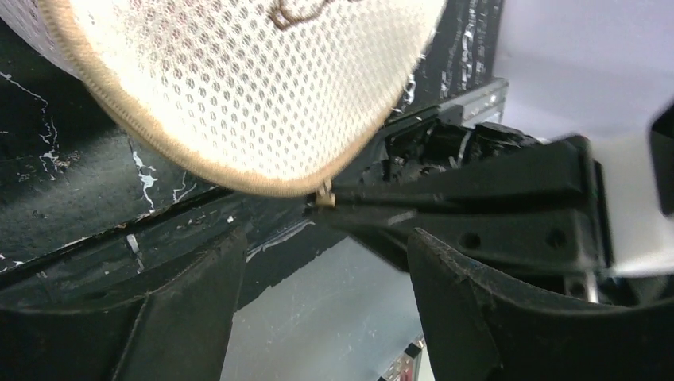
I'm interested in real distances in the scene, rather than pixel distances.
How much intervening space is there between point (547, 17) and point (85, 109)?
0.66 meters

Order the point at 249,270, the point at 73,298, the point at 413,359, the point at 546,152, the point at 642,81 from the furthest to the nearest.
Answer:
the point at 413,359 → the point at 642,81 → the point at 249,270 → the point at 73,298 → the point at 546,152

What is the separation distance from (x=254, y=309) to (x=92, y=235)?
172 mm

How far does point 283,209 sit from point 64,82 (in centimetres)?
19.3

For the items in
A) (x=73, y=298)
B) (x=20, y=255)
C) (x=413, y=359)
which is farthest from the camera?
(x=413, y=359)

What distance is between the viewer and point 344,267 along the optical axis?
441 mm

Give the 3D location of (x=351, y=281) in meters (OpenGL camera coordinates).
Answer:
(0.028, -0.118, -0.463)

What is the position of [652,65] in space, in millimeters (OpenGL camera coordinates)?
(470, 188, -496)

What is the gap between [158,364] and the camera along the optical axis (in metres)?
0.07

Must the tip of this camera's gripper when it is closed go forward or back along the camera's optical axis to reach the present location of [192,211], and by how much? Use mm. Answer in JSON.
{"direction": "forward", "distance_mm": 113}

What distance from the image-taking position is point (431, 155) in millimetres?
478

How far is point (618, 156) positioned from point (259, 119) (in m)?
0.15

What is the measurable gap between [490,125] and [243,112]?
37.4 centimetres

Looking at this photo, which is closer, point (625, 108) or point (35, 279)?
point (35, 279)

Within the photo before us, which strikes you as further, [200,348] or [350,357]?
[350,357]

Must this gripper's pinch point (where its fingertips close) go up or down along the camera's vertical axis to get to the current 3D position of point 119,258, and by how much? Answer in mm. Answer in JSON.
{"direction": "down", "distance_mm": 26}

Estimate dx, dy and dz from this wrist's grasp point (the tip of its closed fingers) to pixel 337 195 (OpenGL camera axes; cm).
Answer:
(0.6, 1.7, -2.4)

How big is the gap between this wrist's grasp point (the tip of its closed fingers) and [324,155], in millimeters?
39

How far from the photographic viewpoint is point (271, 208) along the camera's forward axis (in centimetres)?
32.0

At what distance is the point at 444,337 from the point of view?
103mm

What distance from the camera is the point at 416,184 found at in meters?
0.17

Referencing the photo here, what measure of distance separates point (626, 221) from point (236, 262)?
0.16 meters

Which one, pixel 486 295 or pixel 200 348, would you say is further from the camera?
pixel 200 348

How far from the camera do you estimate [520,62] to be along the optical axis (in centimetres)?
61.1

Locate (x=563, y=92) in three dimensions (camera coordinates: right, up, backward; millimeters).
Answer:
(401, 175, -584)

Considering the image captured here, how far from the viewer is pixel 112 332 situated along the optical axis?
0.195ft

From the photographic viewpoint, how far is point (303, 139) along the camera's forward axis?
0.505ft
